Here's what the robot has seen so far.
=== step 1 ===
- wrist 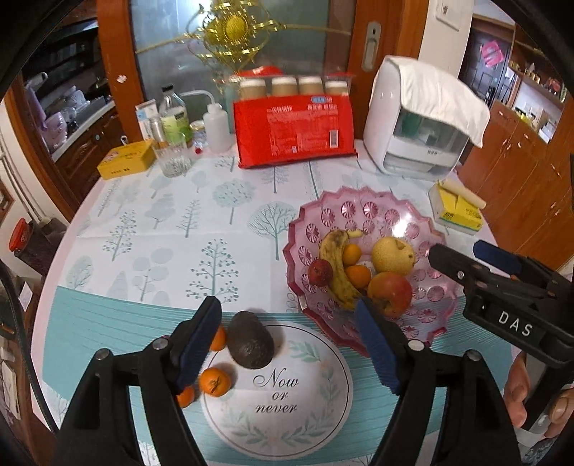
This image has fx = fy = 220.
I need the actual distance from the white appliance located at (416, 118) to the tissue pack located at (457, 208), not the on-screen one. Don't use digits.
Nine inches
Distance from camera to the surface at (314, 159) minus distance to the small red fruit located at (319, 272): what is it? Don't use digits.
Ten inches
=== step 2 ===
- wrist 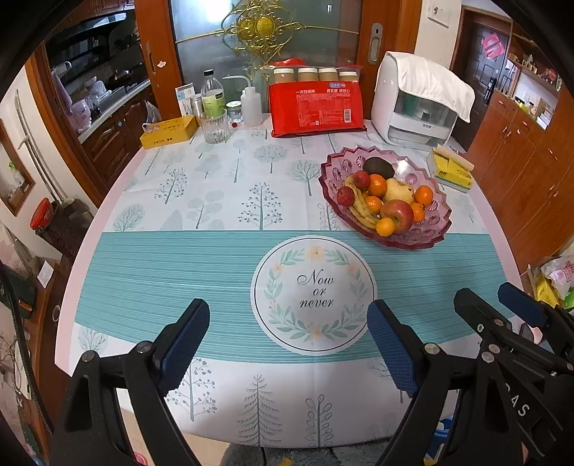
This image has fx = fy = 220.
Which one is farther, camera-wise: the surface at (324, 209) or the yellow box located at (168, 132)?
The yellow box located at (168, 132)
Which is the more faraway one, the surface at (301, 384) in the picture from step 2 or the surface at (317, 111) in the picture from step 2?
The surface at (317, 111) in the picture from step 2
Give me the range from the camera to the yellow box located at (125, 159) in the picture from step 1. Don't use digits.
Eighteen inches
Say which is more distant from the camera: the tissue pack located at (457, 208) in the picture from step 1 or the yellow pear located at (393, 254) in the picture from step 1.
The tissue pack
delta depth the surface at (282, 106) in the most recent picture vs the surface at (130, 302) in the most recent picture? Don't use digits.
Seven inches
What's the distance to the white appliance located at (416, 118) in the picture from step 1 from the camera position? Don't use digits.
Fourteen inches
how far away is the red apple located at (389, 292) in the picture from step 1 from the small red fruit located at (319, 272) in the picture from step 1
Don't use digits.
Four inches
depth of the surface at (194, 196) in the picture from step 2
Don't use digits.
Eighteen inches
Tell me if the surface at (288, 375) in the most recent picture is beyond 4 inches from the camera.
Yes
